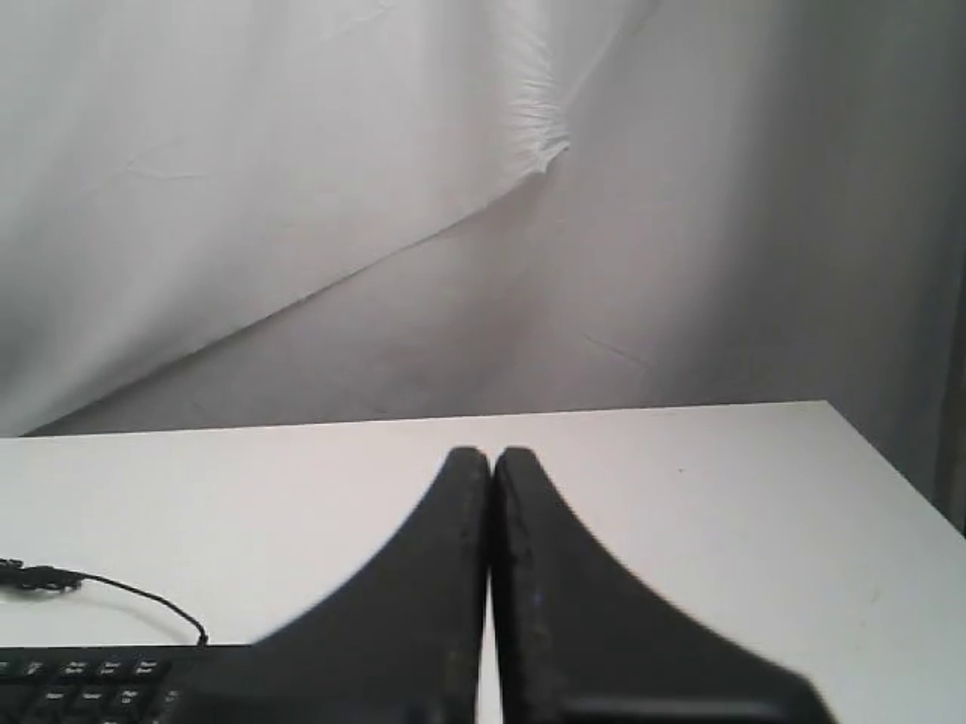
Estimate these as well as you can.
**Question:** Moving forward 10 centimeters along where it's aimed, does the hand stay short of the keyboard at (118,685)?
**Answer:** yes

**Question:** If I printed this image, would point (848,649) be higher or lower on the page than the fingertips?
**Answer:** lower

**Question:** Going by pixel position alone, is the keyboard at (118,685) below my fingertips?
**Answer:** yes

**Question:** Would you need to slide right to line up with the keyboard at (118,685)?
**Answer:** no

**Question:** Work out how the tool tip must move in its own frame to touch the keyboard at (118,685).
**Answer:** left by 18.4 centimeters, down by 22.8 centimeters, forward by 19.5 centimeters

